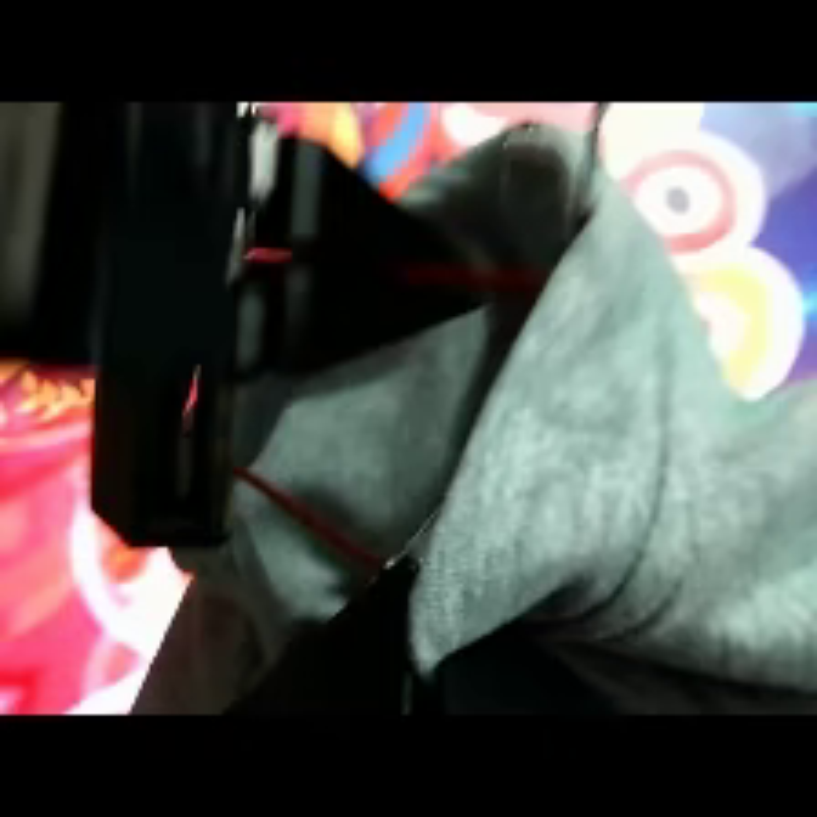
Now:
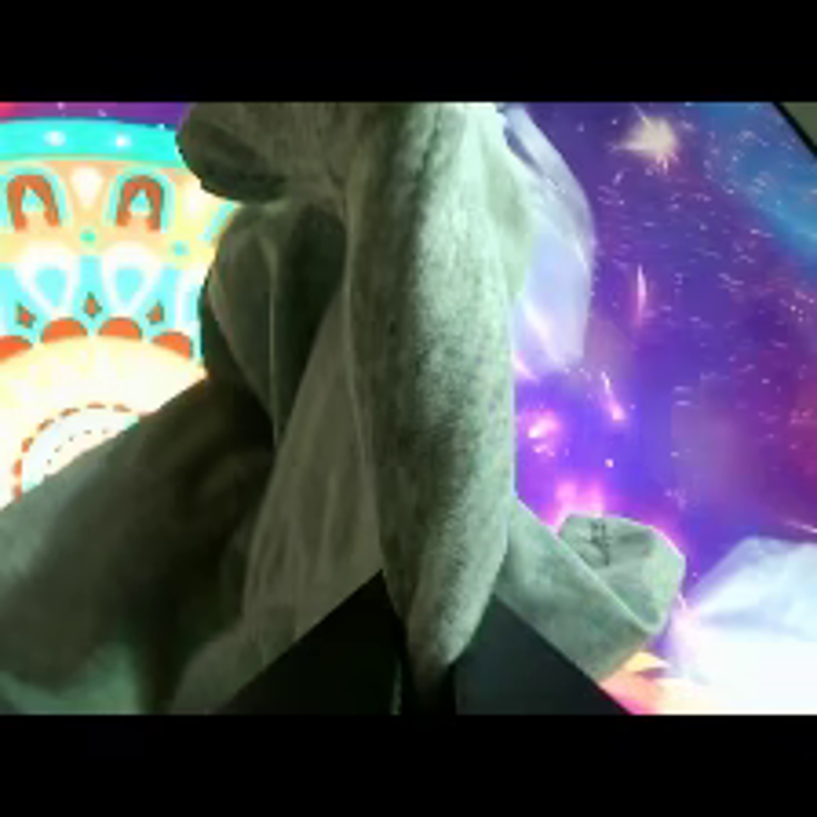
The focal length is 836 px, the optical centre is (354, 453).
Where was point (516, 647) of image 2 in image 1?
on the gripper
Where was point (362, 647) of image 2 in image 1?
on the gripper
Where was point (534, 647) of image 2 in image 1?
on the gripper
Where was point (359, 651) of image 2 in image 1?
on the gripper
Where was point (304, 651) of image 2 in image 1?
on the gripper
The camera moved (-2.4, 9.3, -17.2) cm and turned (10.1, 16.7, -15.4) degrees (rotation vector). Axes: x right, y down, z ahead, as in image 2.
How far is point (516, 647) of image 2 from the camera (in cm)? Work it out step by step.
In image 1: it moves with the camera, so can't triangulate
Depth: about 12.2 cm
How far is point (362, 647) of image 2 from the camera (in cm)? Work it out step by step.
In image 1: it moves with the camera, so can't triangulate
Depth: about 12.3 cm
